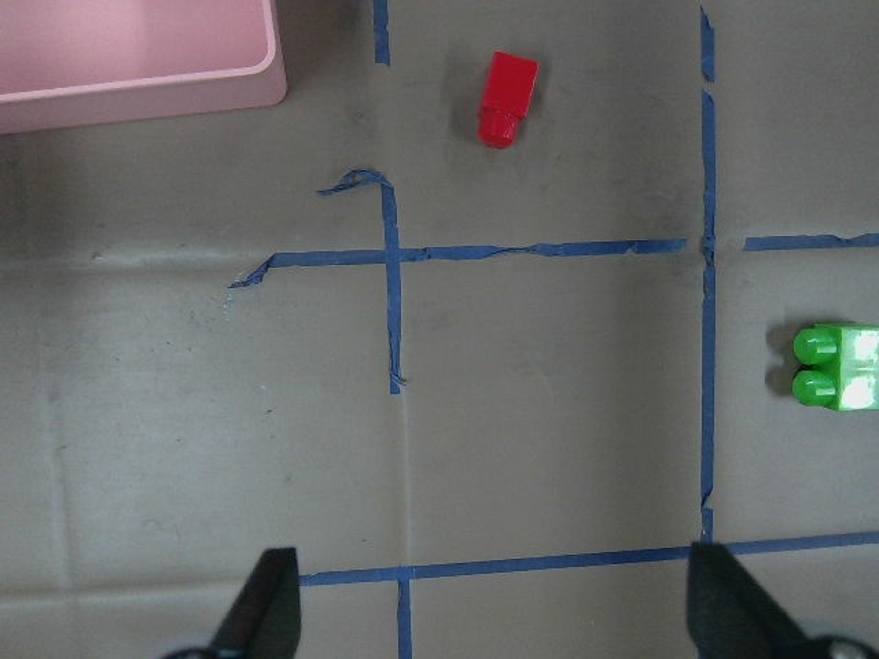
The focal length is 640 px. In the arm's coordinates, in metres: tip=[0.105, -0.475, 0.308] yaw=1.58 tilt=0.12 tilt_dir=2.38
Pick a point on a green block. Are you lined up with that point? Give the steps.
Green block: at (838, 378)
Going straight down, the gripper lands at: (426, 396)
Offset right in the picture ≈ 0.299 m
Offset up in the picture ≈ 0.008 m
Picture right, in the arm's axes = (cos(yaw), sin(yaw)) = (cos(1.58), sin(1.58)) = (-0.009, 1.000)
Picture up, in the arm's axes = (-sin(yaw), cos(yaw)) = (-1.000, -0.009)
Move = offset right × picture right + offset up × picture up = 0.299 × (-0.009, 1.000) + 0.008 × (-1.000, -0.009) = (-0.011, 0.299) m
Goal = tip + move = (0.105, -0.475) + (-0.011, 0.299) = (0.094, -0.176) m
Distance to move = √((-0.011)² + 0.299²) = 0.299 m
Lined up (within 0.02 m)? 0.299 ≥ 0.02, so no
